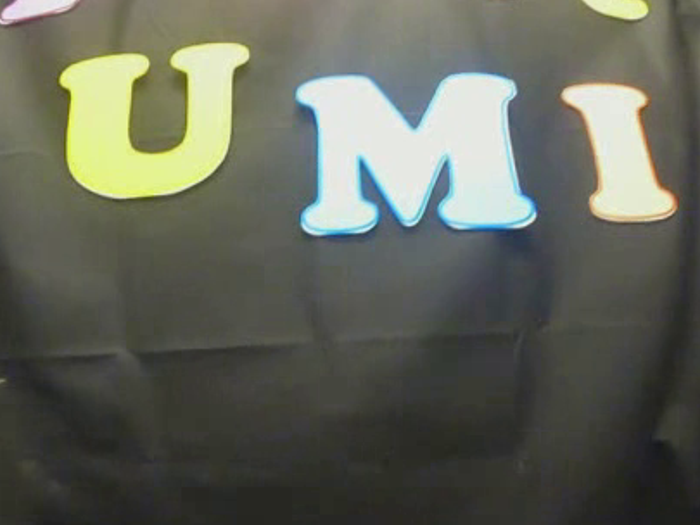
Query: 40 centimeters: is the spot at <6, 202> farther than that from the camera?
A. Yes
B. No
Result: A
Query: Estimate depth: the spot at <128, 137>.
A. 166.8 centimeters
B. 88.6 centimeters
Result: B
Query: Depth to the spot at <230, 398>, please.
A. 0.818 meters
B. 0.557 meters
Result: A
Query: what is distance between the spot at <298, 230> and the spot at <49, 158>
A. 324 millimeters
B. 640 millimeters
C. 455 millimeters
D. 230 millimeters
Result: C
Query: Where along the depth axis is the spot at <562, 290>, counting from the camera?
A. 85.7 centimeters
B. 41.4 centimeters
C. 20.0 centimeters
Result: A
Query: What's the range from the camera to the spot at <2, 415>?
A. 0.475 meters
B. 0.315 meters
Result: B
